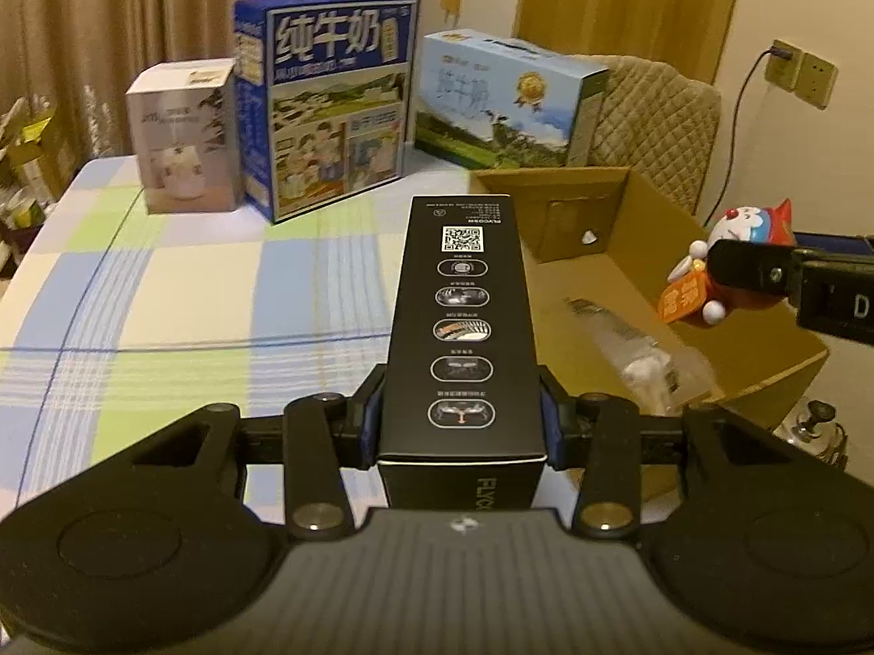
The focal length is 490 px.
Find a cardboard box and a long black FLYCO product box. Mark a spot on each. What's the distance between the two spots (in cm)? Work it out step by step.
Cardboard box: at (324, 66), depth ≈ 54.2 cm
Long black FLYCO product box: at (463, 441), depth ≈ 11.3 cm
Gap in the image plane ≈ 31.8 cm
Depth gap = 54.2 - 11.3 = 42.9 cm
Distance = √(gap in the image plane² + depth gap²) = √(31.8² + 42.9²) = 53.4 cm
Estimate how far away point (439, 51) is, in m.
0.728
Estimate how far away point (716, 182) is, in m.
1.009
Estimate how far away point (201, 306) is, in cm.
47.1
